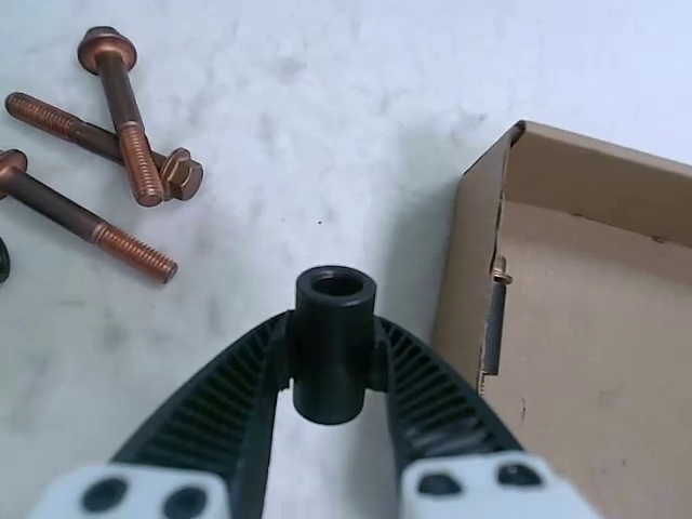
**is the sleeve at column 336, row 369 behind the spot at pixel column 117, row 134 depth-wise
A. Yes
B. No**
B.

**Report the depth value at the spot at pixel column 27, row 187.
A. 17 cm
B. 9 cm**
A.

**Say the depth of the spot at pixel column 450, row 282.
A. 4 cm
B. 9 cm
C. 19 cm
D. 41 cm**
C.

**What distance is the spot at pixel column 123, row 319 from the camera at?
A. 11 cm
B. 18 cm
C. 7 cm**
B.

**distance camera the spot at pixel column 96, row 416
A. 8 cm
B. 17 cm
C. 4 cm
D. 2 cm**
B.

